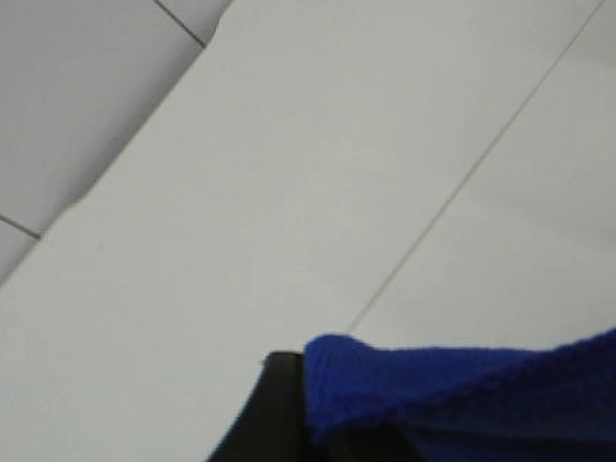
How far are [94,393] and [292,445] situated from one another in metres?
0.802

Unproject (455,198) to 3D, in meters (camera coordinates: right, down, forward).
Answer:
(0.139, -0.031, 0.654)

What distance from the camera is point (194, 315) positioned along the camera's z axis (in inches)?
31.13

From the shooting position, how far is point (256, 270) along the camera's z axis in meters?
0.767

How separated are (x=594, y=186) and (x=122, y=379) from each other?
0.550 m

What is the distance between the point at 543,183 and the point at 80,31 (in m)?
0.685

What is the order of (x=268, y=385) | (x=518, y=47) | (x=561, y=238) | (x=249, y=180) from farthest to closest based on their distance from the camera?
(x=249, y=180) → (x=518, y=47) → (x=561, y=238) → (x=268, y=385)

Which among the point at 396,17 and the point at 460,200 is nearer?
the point at 460,200

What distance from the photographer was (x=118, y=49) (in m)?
1.017

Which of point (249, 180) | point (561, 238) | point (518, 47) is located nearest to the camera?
point (561, 238)

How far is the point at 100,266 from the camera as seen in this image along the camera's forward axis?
3.135ft

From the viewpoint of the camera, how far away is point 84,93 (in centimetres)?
101.4

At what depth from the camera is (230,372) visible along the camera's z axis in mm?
713

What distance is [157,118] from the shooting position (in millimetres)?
1070

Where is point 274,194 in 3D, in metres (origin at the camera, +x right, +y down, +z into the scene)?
(-0.040, -0.043, 0.813)

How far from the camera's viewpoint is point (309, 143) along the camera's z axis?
0.821 m

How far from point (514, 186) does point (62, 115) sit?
2.224ft

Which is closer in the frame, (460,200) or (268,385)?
(268,385)

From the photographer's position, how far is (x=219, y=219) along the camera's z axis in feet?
2.788

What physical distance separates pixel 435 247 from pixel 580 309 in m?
0.147

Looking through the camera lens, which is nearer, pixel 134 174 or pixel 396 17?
pixel 396 17

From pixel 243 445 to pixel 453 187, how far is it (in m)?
0.597

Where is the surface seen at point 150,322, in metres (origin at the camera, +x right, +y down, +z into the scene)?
(-0.188, 0.109, 0.832)
